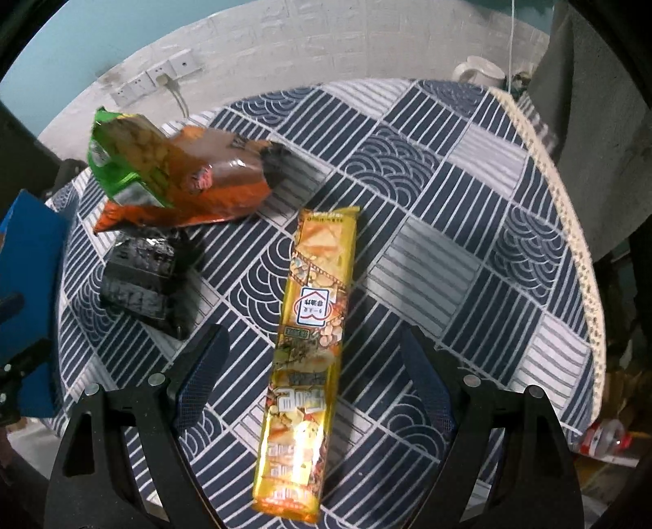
Q1. When you look at this picture and think about how far things are from the camera, which would you say is nearer, the point at <524, 309> or the point at <294, 50>?
A1. the point at <524, 309>

Q2. Checking: how far is the long yellow pack seen at <312, 346> from my camera right now?
A2. roughly 137 millimeters

Q3. How much depth separates the point at <344, 476> from the point at <511, 208>?
A3. roughly 47 millimeters

Q4. ok so the point at <216, 90> and the point at <227, 171>, which one is further away from the camera in this shot
A4. the point at <216, 90>

Q5. If you measured straight from the long yellow pack seen at <312, 346> to the point at <294, 50> with a ruler, what would you get?
A5. roughly 746 millimeters

Q6. What's the as-the-crow-flies distance from the point at <344, 476> to the point at <339, 243>?
A6. roughly 161 millimeters

